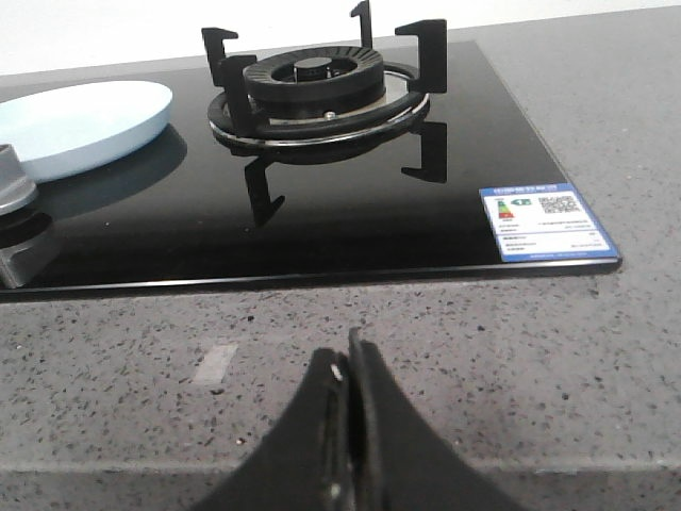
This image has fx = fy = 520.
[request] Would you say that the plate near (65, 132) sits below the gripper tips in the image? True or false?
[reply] false
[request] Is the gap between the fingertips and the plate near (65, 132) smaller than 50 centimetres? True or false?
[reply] true
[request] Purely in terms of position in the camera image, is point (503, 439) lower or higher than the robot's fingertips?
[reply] lower
